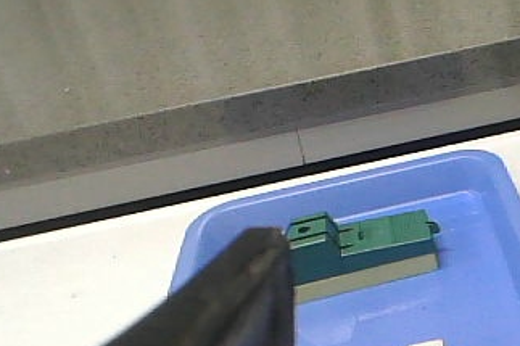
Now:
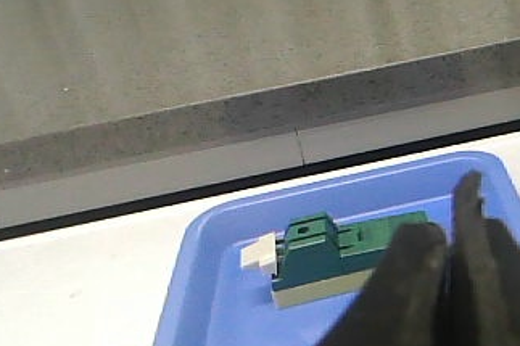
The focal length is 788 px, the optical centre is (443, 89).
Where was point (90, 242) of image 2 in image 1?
[92, 242]
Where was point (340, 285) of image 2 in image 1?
[340, 285]
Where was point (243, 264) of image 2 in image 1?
hidden
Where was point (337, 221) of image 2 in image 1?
[337, 220]
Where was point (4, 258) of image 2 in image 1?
[5, 258]
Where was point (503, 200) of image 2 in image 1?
[502, 199]
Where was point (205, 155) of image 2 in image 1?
[205, 155]
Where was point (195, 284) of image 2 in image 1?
hidden
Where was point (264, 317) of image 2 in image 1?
hidden
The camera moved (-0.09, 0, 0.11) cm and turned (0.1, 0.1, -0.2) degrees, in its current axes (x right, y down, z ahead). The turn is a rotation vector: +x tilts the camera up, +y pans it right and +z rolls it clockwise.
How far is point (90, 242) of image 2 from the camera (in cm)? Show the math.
Match in image 1: (92, 242)
Lens distortion: small
With the camera's turn undone = (92, 242) rotated by (-0.1, -0.1, 0.2) degrees = (90, 242)
Disparity in x = 90 - 90 = 0 px, too small to triangulate
Depth: about 70.3 cm
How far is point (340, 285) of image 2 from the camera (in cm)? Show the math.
Match in image 1: (340, 285)
Lens distortion: small
With the camera's turn undone = (340, 285) rotated by (-0.1, -0.1, 0.2) degrees = (338, 286)
Disparity in x = 338 - 340 = -2 px, too small to triangulate
Depth: about 56.9 cm
